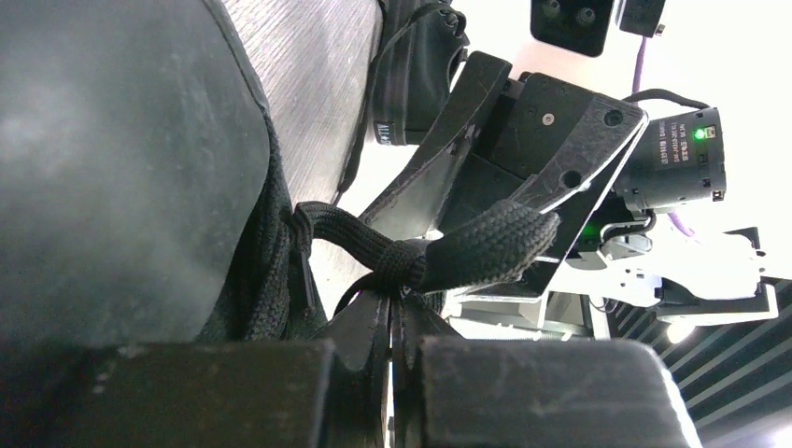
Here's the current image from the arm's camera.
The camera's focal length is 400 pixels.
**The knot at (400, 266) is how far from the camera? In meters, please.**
Approx. 0.111 meters.

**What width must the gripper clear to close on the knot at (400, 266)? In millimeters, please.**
Approx. 13 millimeters.

